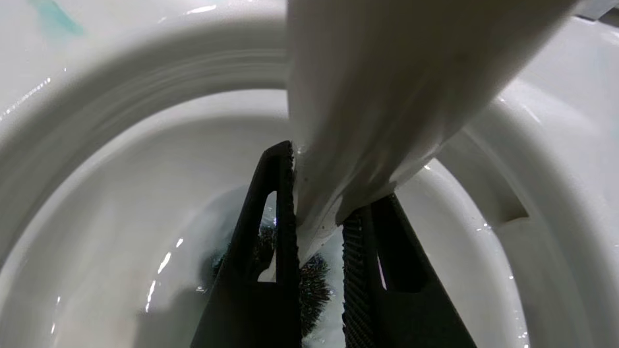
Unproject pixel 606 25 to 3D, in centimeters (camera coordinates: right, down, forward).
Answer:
(15.4, -7.8, 23.3)

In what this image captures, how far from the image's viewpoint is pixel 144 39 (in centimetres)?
16.9

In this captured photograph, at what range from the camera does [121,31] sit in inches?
6.49

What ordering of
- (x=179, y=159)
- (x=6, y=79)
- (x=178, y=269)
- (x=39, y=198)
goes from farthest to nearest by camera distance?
(x=178, y=269), (x=179, y=159), (x=39, y=198), (x=6, y=79)

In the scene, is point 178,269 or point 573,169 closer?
point 573,169

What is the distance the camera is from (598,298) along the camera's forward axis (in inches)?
7.87

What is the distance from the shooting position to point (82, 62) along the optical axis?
0.519 feet

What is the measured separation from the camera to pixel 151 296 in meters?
0.266

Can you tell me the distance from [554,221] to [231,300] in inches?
7.56

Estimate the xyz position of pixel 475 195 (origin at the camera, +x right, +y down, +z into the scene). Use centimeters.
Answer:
(9.8, 1.3, 26.0)

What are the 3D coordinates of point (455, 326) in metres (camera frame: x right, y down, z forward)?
(0.026, 0.027, 0.078)

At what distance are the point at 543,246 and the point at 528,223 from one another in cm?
1.4

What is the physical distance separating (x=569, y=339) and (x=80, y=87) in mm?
258

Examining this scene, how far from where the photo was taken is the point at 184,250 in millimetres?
284

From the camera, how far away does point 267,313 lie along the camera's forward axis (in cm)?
7.7

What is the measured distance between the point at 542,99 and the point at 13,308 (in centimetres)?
27.3

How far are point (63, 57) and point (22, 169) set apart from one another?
0.161 ft

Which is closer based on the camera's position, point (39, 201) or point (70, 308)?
point (39, 201)

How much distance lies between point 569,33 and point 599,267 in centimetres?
11.7

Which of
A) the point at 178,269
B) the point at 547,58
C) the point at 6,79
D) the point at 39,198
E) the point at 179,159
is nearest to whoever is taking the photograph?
the point at 6,79

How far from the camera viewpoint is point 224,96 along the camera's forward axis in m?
0.236

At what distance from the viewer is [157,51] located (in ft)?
0.582

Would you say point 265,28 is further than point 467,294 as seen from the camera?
No
